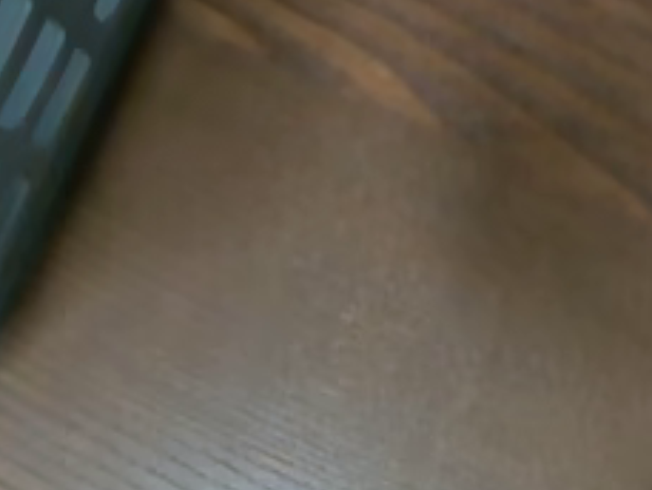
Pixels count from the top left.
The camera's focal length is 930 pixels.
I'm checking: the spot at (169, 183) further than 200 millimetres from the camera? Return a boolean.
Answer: true
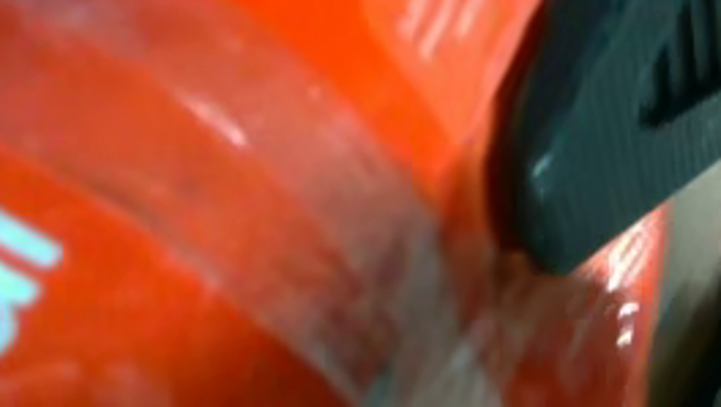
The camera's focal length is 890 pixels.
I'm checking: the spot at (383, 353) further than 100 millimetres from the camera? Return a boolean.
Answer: false
